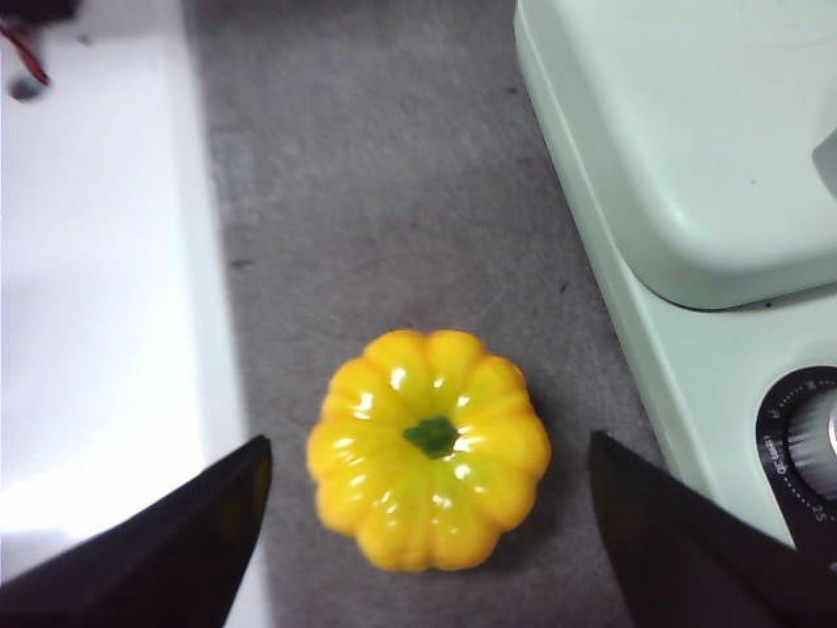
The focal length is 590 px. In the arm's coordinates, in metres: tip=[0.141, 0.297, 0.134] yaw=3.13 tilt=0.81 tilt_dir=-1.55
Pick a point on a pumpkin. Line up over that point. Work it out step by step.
Pumpkin: pixel (428, 448)
Where the gripper would land: (436, 494)
Gap right in the picture ≈ -0.003 m
Gap up in the picture ≈ 0.014 m
Picture right, in the arm's axes = (cos(yaw), sin(yaw)) = (cos(3.13), sin(3.13)) = (-1.000, 0.012)
Picture up, in the arm's axes = (-sin(yaw), cos(yaw)) = (-0.012, -1.000)
Move = gap right * picture right + gap up * picture up = -0.003 * (-1.000, 0.012) + 0.014 * (-0.012, -1.000) = (0.003, -0.014) m
Goal = tip + move = (0.141, 0.297) + (0.003, -0.014) = (0.144, 0.283) m
Distance to move = sqrt(0.003^2 + (-0.014)^2) = 0.014 m
Lined up before moving (within 0.02 m)? 0.014 < 0.02, so yes
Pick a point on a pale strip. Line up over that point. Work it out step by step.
Pale strip: pixel (106, 329)
Where the gripper would land: (436, 494)
Gap right in the picture ≈ -0.142 m
Gap up in the picture ≈ 0.074 m
Picture right, in the arm's axes = (cos(yaw), sin(yaw)) = (cos(3.13), sin(3.13)) = (-1.000, 0.012)
Picture up, in the arm's axes = (-sin(yaw), cos(yaw)) = (-0.012, -1.000)
Move = gap right * picture right + gap up * picture up = -0.142 * (-1.000, 0.012) + 0.074 * (-0.012, -1.000) = (0.141, -0.076) m
Goal = tip + move = (0.141, 0.297) + (0.141, -0.076) = (0.282, 0.221) m
Distance to move = sqrt(0.141^2 + (-0.076)^2) = 0.160 m
Lined up before moving (within 0.02 m)? 0.160 >= 0.02, so no
